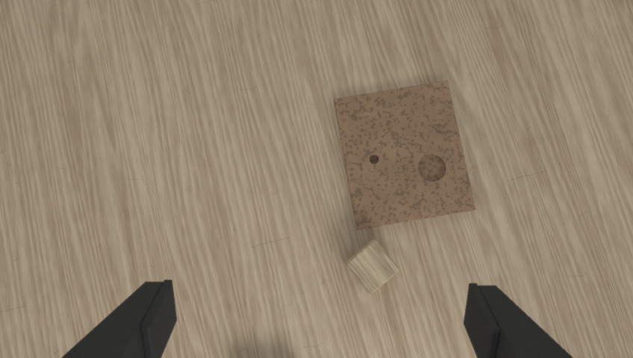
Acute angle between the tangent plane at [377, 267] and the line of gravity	90°
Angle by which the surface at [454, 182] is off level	0°
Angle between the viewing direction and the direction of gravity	9°
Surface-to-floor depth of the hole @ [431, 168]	0.6 cm
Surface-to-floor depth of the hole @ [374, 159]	0.6 cm
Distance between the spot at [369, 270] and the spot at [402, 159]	11.9 cm
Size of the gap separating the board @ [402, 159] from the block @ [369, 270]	1.3 cm
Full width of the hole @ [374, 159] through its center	0.9 cm
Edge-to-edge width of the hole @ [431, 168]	2.8 cm
